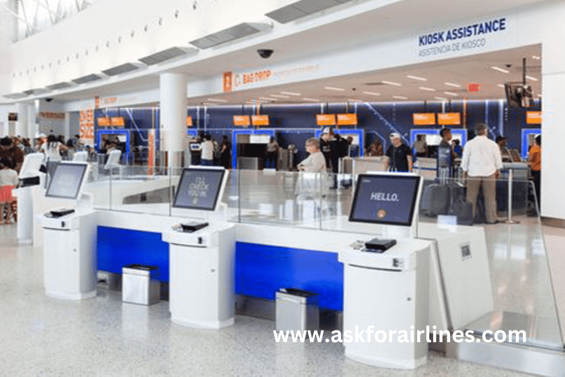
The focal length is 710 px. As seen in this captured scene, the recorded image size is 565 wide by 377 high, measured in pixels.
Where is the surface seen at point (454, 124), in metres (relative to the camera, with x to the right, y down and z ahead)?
(6.60, -2.47, 27.09)

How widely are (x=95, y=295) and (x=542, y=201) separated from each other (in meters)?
7.27

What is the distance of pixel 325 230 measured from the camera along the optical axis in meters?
5.79

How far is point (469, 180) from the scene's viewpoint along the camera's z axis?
18.5 feet

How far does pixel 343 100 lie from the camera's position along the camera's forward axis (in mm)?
28297

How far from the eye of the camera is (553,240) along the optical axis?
9867mm

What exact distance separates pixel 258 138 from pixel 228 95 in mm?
10461

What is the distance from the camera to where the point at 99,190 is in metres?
8.02

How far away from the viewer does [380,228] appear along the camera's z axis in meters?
5.74

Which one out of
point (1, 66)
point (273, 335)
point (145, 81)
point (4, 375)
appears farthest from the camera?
point (1, 66)

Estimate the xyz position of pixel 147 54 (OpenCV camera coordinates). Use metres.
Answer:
(-4.13, -4.08, 21.53)

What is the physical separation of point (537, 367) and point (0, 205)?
459 inches

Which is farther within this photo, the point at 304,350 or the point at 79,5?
the point at 79,5

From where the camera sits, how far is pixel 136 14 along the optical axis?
73.3 ft

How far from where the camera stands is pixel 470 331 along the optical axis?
5.07 m

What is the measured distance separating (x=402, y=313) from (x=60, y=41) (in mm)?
28935

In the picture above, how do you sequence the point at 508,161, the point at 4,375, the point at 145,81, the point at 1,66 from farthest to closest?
the point at 1,66
the point at 145,81
the point at 508,161
the point at 4,375

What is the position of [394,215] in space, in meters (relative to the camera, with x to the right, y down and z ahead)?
(0.82, 0.20, 5.14)

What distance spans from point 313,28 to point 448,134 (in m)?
3.68

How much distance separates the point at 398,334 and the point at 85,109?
32337 mm

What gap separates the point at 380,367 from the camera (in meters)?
4.80

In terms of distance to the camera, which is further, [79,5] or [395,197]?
[79,5]

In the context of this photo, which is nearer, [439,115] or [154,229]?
[154,229]
